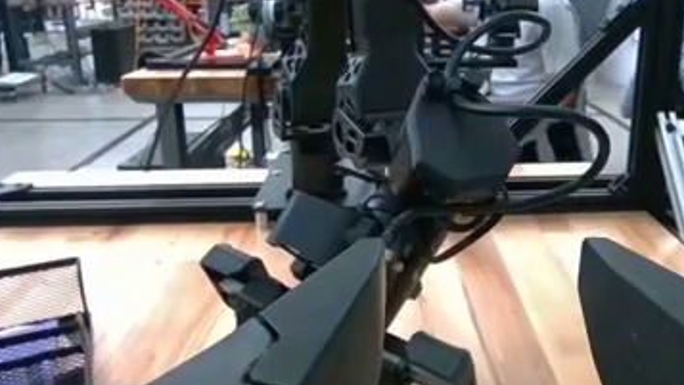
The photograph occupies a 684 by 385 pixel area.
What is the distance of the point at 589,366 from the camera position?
396mm

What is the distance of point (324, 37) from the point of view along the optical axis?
1.903 feet

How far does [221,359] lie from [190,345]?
41.3 cm

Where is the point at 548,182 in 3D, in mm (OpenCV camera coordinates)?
(236, -11, 682)

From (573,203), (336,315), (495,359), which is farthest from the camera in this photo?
(573,203)

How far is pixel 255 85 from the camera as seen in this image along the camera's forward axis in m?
1.595

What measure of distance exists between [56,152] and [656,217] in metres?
3.592

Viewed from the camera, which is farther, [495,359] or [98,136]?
[98,136]

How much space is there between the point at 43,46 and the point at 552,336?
5738 mm

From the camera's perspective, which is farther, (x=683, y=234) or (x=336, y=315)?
(x=683, y=234)

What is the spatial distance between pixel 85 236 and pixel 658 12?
2.009 ft

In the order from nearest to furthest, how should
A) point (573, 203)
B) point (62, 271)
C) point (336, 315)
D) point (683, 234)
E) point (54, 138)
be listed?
point (336, 315) → point (62, 271) → point (683, 234) → point (573, 203) → point (54, 138)

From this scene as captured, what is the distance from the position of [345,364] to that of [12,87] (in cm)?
573.5

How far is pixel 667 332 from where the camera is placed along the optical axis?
71 mm

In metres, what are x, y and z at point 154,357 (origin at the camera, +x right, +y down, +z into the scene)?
(-0.125, 0.111, 0.448)

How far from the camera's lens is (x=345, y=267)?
9.3 centimetres

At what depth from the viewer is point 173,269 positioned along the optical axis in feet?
1.889

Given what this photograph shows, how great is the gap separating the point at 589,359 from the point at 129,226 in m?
0.471

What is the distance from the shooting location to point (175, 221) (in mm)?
681

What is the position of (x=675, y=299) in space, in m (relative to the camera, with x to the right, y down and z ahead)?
(0.043, 0.014, 0.075)

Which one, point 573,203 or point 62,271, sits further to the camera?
point 573,203

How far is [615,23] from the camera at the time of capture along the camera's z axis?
585 mm

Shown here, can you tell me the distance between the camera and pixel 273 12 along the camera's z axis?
1.468 m
